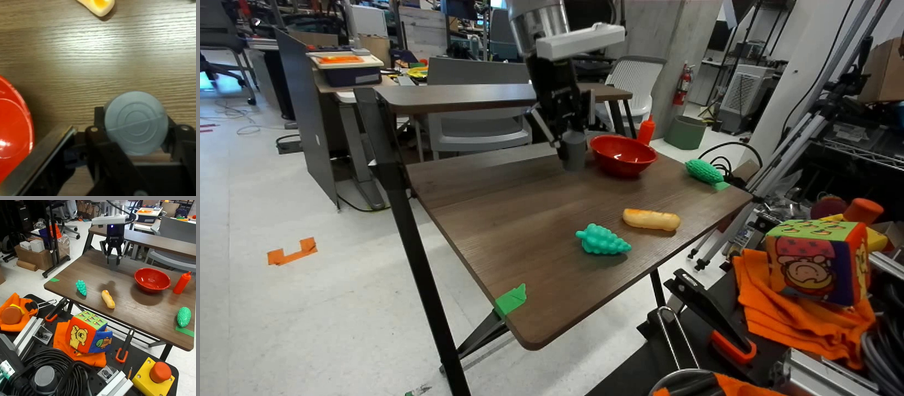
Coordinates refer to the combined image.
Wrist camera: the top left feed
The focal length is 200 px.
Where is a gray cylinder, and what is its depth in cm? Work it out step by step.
Pixel: (136, 122)
Endpoints: (122, 94), (151, 152)
Span in pixels = √((151 − 122)² + (152 − 94)²) = 65 px
True span ≈ 4.4 cm
Distance = focal length × true span / span in pixels = 200 × 4.4 / 65 = 13.5 cm
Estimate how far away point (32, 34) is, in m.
0.276
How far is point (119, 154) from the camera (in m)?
0.095
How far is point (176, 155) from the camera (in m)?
0.121
